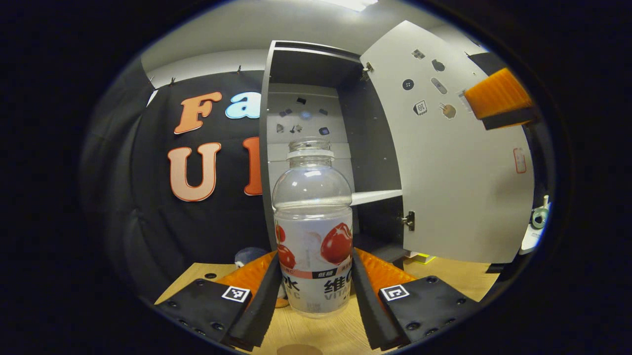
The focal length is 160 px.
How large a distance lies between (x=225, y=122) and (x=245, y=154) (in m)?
0.21

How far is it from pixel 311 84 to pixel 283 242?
62.9 cm

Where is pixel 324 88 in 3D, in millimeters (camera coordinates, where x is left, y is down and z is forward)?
(-37, -422, 535)

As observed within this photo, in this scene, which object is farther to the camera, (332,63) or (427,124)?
(332,63)

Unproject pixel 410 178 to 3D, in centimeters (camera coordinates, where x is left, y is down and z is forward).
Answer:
(-20.2, -0.6, 29.6)

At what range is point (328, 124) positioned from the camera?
52.9 cm

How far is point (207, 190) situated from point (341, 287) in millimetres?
640

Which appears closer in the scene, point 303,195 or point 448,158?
point 303,195

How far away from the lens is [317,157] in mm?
119

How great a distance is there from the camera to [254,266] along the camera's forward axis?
10.4 cm

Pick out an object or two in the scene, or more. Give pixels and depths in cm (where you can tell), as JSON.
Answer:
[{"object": "brown round coaster", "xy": [298, 349]}, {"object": "grey cabinet", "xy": [316, 64], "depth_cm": 36.9}, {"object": "wooden table", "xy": [335, 335]}]

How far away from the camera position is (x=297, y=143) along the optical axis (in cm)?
12.0

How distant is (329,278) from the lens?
0.10 meters

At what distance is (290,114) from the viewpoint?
0.50 m

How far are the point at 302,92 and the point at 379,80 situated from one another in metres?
0.31

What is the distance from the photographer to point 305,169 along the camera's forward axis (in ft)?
0.38

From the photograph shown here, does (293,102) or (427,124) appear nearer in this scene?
(427,124)

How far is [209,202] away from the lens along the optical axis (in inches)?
21.22
